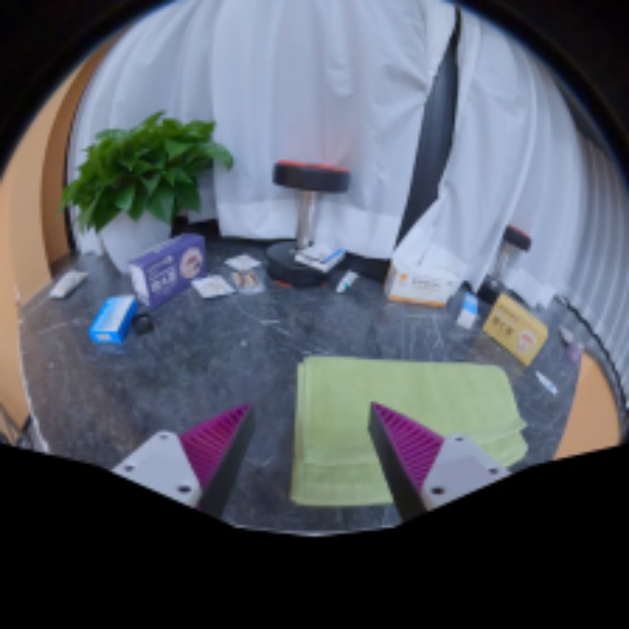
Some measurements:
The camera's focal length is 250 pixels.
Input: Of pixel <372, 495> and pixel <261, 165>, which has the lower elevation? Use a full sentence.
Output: Of pixel <372, 495> and pixel <261, 165>, pixel <372, 495> is lower.
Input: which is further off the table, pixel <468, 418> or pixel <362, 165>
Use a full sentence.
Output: Of pixel <468, 418> and pixel <362, 165>, pixel <362, 165> is higher.
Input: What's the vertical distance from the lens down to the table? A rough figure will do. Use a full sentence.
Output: The lens's height over the table is 28 cm.
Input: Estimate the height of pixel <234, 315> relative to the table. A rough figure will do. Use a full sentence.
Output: Relative to the table, the height of pixel <234, 315> is 0 cm.
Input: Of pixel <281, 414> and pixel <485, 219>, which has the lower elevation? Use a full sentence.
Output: Of pixel <281, 414> and pixel <485, 219>, pixel <281, 414> is lower.
